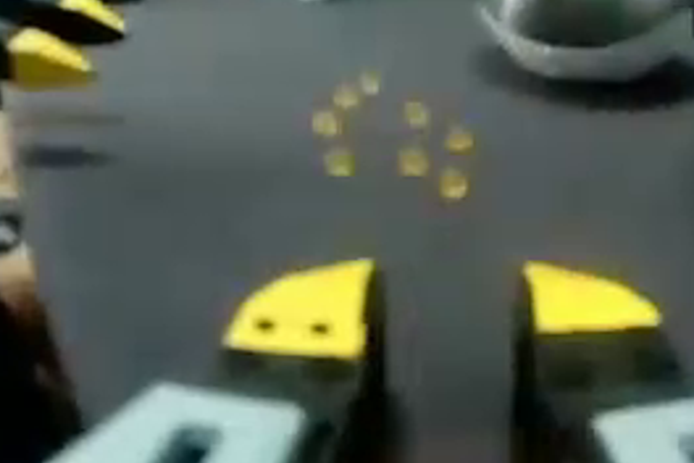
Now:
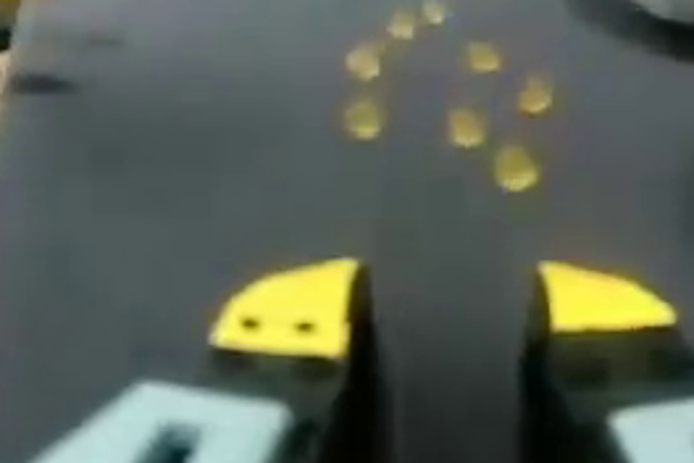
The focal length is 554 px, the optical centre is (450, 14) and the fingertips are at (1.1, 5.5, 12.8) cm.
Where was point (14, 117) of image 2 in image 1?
[32, 184]
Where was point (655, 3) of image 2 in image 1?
[541, 66]
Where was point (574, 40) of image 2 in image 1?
[482, 97]
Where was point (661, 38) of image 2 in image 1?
[550, 90]
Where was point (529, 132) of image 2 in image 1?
[460, 163]
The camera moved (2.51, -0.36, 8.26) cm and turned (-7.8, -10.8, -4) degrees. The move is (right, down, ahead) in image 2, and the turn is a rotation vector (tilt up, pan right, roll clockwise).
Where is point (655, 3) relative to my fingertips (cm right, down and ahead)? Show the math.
Same point in image 1: (541, 66)
Lens distortion: small
Corrected for the turn = (541, 66) rotated by (7.8, 10.8, 4) degrees = (651, 1)
Shift in x = 651 - 655 = -4 px, too small to triangulate
Depth by eye ~ 30.3 cm
Right of the camera ~ 11.8 cm
Down from the camera ~ -0.6 cm
Offset = (right, down, depth) - fingertips = (11.8, -0.6, 30.3) - (1.1, 5.5, 12.8) = (10.7, -6.1, 17.5) cm
If I closed now, would that point be between the fingertips? no
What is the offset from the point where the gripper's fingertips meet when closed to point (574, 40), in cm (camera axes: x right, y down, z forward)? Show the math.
Same point in image 1: (482, 97)
Lens distortion: too large to triangulate
Depth by eye ~ 30.8 cm
Right of the camera = (x - centre x) * depth / focal length = (574 - 450) * 30.8 / 554 = 6.9 cm
Down from the camera = (y - centre y) * depth / focal length = (40 - 14) * 30.8 / 554 = 1.4 cm
Offset = (right, down, depth) - fingertips = (6.9, 1.4, 30.8) - (1.1, 5.5, 12.8) = (5.8, -4.1, 18.0) cm
If I closed now, would that point be between the fingertips? no
